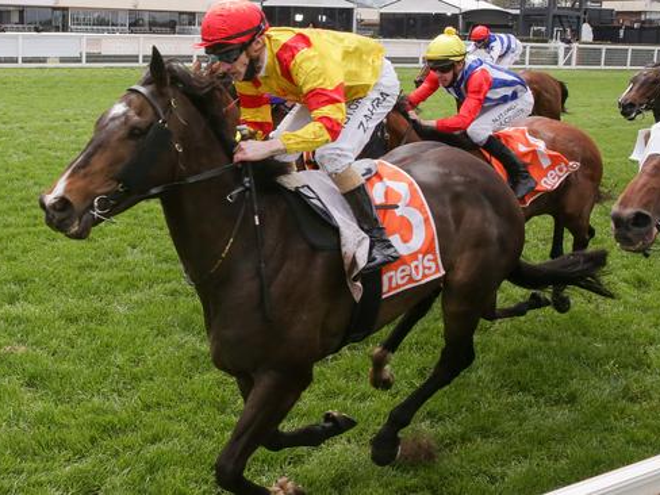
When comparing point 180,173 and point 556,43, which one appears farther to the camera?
point 556,43

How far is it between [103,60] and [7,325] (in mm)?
17539

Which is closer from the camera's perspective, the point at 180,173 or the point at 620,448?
the point at 180,173

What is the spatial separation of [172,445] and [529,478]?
1.56 meters

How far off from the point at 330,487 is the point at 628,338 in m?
2.49

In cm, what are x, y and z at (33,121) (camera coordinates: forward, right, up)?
(1255, -425, 181)

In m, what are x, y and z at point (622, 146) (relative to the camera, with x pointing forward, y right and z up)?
(12.28, 4.20, 1.45)

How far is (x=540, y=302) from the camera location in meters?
5.58

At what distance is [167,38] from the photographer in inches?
885

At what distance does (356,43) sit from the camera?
12.1 ft

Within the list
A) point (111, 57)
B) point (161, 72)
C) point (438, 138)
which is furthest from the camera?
point (111, 57)

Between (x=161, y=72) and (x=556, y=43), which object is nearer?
(x=161, y=72)

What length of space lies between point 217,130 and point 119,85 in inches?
591

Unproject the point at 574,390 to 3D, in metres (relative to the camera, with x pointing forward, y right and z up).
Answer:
(4.53, 1.29, -0.75)

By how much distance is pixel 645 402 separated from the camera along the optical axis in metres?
4.43

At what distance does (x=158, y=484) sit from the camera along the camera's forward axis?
11.6 feet

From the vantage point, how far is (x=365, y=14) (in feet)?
171

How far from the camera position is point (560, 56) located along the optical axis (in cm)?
2619

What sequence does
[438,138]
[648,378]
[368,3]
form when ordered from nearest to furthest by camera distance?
[648,378], [438,138], [368,3]

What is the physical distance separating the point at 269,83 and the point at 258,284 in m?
0.84

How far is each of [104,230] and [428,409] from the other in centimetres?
394

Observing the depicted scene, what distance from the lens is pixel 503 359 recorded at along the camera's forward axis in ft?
16.2

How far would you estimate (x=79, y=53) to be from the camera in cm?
2107
